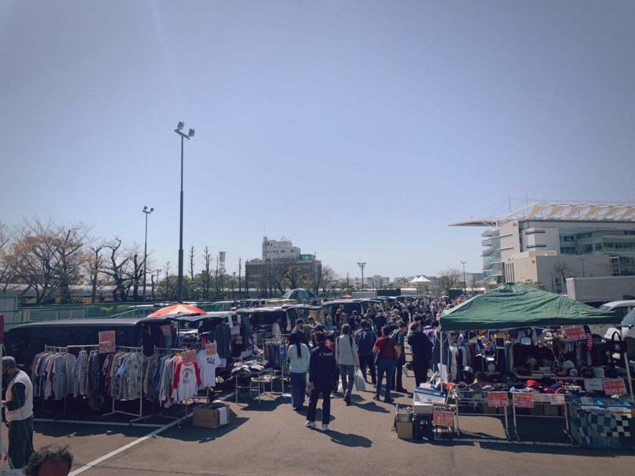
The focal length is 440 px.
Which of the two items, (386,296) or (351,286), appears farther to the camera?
(351,286)

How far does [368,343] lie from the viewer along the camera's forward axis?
1085 cm

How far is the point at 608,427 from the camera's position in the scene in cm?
647

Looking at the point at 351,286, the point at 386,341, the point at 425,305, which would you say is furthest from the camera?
the point at 351,286

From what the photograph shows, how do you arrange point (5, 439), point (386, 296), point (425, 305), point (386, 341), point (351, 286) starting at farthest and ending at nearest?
point (351, 286) → point (386, 296) → point (425, 305) → point (386, 341) → point (5, 439)

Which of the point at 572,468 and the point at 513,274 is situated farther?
the point at 513,274

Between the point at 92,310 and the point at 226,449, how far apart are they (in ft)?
68.2

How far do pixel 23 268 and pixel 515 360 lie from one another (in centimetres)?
3433

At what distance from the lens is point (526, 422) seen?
25.9 feet

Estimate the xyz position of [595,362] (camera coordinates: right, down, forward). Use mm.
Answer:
(5628, 2522, 8836)

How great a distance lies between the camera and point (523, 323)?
300 inches

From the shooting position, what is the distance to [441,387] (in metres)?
8.23

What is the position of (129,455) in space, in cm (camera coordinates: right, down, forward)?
(-288, 335, 670)

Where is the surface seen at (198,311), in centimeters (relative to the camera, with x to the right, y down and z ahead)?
(-320, 197, 1168)

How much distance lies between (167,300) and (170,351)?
31907mm

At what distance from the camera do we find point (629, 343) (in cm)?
1139

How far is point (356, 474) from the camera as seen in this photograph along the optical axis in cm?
580

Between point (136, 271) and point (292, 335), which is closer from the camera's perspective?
point (292, 335)

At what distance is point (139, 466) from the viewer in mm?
6258

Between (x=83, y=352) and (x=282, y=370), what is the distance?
439 centimetres

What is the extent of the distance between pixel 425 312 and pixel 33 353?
61.4 feet

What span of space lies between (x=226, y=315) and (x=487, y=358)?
22.6ft

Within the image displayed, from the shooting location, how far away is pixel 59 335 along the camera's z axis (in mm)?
9445
